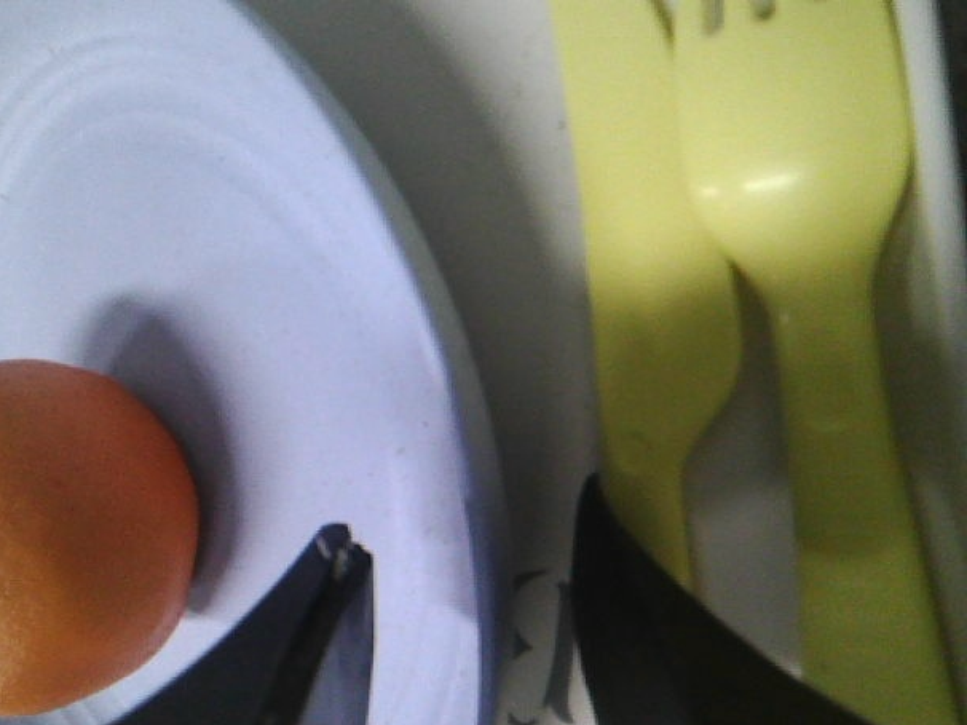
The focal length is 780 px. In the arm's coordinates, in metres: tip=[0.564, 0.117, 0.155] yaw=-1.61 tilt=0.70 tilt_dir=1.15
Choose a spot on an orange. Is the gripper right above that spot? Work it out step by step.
Orange: pixel (71, 502)
Going straight down, the gripper lands at: (545, 541)
Error right in the image ≈ -0.074 m
Error up in the image ≈ 0.005 m
Image right, in the arm's axes = (cos(yaw), sin(yaw)) = (cos(-1.61), sin(-1.61)) = (-0.039, -0.999)
Image up, in the arm's axes = (-sin(yaw), cos(yaw)) = (0.999, -0.039)
Move = error right × image right + error up × image up = -0.074 × (-0.039, -0.999) + 0.005 × (0.999, -0.039) = (0.008, 0.074) m
Goal = tip + move = (0.564, 0.117) + (0.008, 0.074) = (0.572, 0.191) m
Distance to move = √(0.008² + 0.074²) = 0.074 m
Lined up (within 0.02 m)? 0.074 ≥ 0.02, so no
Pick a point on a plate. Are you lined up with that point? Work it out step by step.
Plate: pixel (174, 222)
Going straight down, the gripper lands at: (545, 541)
Error right in the image ≈ -0.086 m
Error up in the image ≈ 0.058 m
Image right, in the arm's axes = (cos(yaw), sin(yaw)) = (cos(-1.61), sin(-1.61)) = (-0.039, -0.999)
Image up, in the arm's axes = (-sin(yaw), cos(yaw)) = (0.999, -0.039)
Move = error right × image right + error up × image up = -0.086 × (-0.039, -0.999) + 0.058 × (0.999, -0.039) = (0.061, 0.084) m
Goal = tip + move = (0.564, 0.117) + (0.061, 0.084) = (0.625, 0.201) m
Distance to move = √(0.061² + 0.084²) = 0.104 m
Lined up (within 0.02 m)? 0.104 ≥ 0.02, so no
